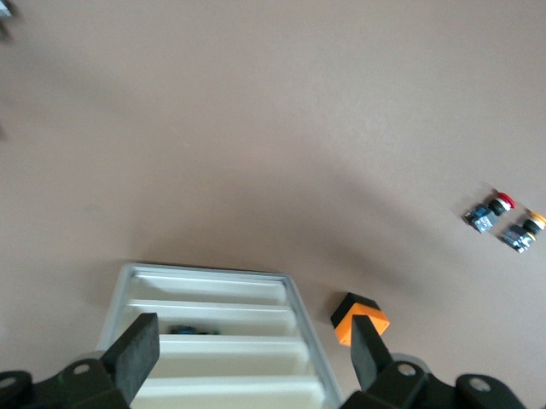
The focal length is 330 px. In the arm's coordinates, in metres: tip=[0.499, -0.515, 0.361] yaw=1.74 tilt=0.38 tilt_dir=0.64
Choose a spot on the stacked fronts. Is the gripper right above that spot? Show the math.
Stacked fronts: pixel (213, 353)
Going straight down, the gripper lands at: (223, 150)
Error right in the picture ≈ -0.040 m
Error up in the picture ≈ -0.235 m
Picture right, in the arm's axes = (cos(yaw), sin(yaw)) = (cos(1.74), sin(1.74)) = (-0.168, 0.986)
Picture up, in the arm's axes = (-sin(yaw), cos(yaw)) = (-0.986, -0.168)
Move = error right × picture right + error up × picture up = -0.040 × (-0.168, 0.986) + (-0.235) × (-0.986, -0.168) = (0.238, 0.000) m
New position = tip + move = (0.499, -0.515) + (0.238, 0.000) = (0.737, -0.515) m
Distance to move = √(0.238² + 0.000²) = 0.238 m
Lined up (within 0.02 m)? 0.238 ≥ 0.02, so no
